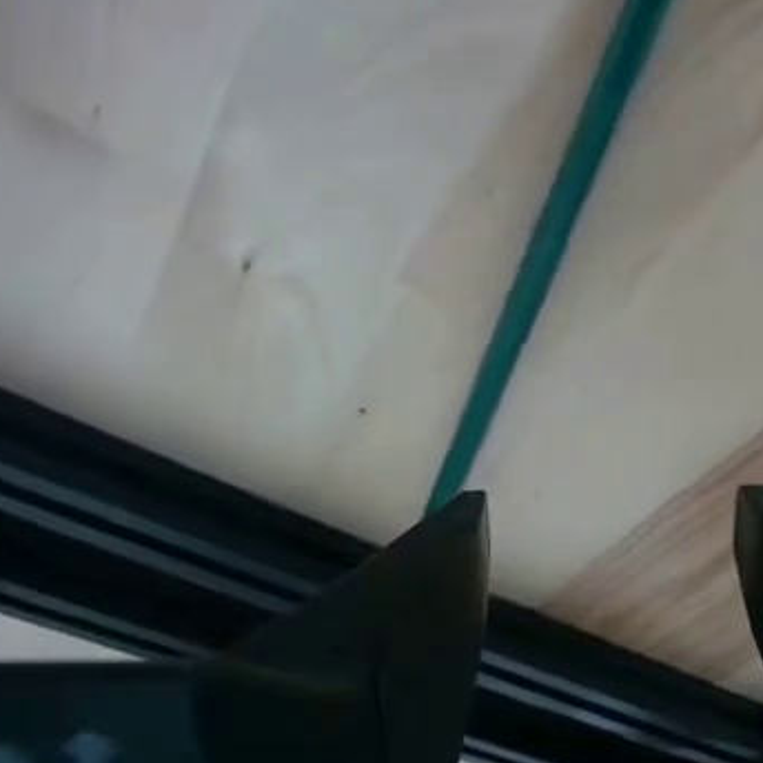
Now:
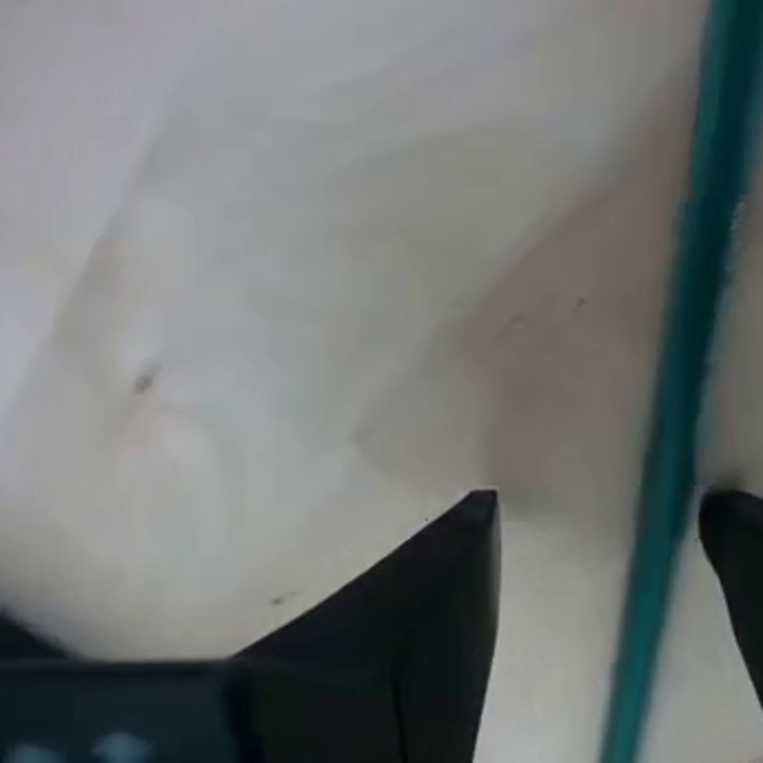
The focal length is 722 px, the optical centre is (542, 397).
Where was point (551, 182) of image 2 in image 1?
[596, 31]
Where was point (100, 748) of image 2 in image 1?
on the gripper
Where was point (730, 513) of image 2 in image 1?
on the gripper
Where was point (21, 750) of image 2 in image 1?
on the gripper
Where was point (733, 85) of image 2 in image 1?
out of view
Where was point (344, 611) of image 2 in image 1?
on the gripper
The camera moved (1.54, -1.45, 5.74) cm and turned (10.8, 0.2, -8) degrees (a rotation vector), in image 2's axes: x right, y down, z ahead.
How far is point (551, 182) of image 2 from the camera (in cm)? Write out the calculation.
Same point in image 1: (596, 31)
Lens distortion: small
Corrected for the turn = (596, 31) rotated by (-10.8, -0.2, 8) degrees = (628, 198)
Parallax in x = 628 - 551 = 77 px
Pixels from centre = 628 - 542 = 86 px
Depth = (focal length · move right - pixels from centre · move ahead) / parallax = (722 · 1.54 - 86 · 5.74) / 77 = (1111.88 - 493.64) / 77 = 618.24 / 77 = 8.0 cm
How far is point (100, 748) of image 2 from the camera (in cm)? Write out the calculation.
Same point in image 1: it moves with the camera, so can't triangulate
Depth by eye ≈ 3.6 cm
